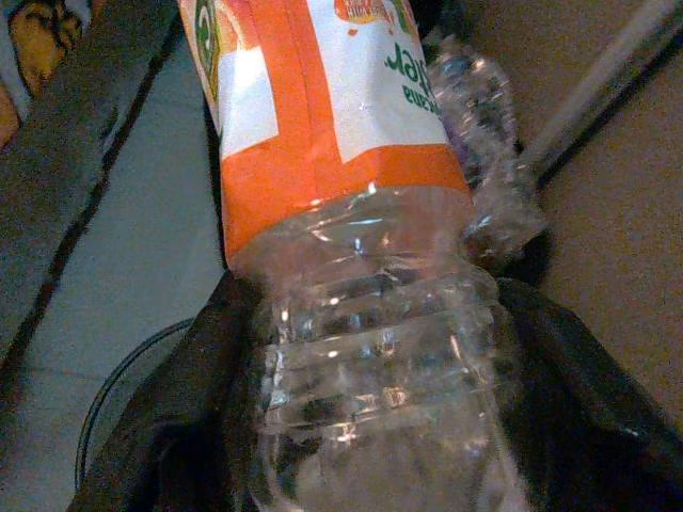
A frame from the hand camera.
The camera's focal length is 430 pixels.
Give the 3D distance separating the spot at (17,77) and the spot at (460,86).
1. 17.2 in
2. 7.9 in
1. 17.2 in
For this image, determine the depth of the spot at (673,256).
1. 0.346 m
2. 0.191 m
1. 0.346 m
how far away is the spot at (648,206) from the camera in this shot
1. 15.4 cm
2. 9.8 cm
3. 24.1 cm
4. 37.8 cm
4. 37.8 cm
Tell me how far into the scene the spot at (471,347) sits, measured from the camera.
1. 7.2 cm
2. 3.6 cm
1. 7.2 cm
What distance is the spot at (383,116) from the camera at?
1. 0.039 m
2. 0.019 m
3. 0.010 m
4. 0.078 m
4. 0.078 m
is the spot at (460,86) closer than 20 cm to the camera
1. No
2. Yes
1. No
